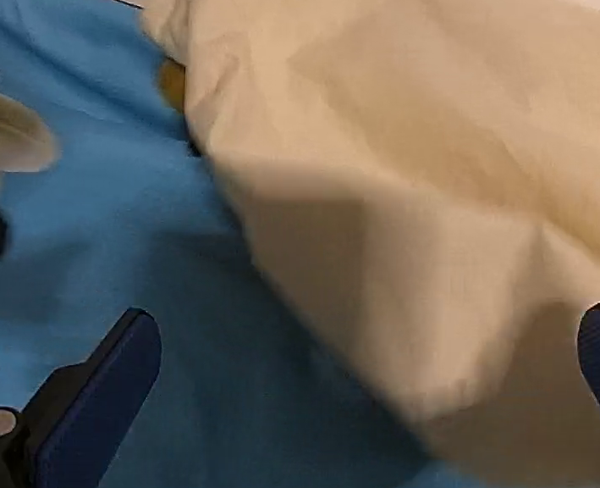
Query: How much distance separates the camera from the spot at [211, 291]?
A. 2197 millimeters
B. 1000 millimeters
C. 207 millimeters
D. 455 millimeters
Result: C. 207 millimeters
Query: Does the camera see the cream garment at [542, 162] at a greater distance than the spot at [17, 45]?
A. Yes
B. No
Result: B. No
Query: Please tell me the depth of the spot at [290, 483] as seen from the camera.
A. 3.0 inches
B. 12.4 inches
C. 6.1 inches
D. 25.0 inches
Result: C. 6.1 inches
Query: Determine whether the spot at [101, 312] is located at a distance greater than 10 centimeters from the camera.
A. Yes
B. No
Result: A. Yes
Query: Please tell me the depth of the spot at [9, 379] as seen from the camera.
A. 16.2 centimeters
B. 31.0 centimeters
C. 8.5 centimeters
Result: A. 16.2 centimeters
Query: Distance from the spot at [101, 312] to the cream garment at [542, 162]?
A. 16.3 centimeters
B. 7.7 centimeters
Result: A. 16.3 centimeters
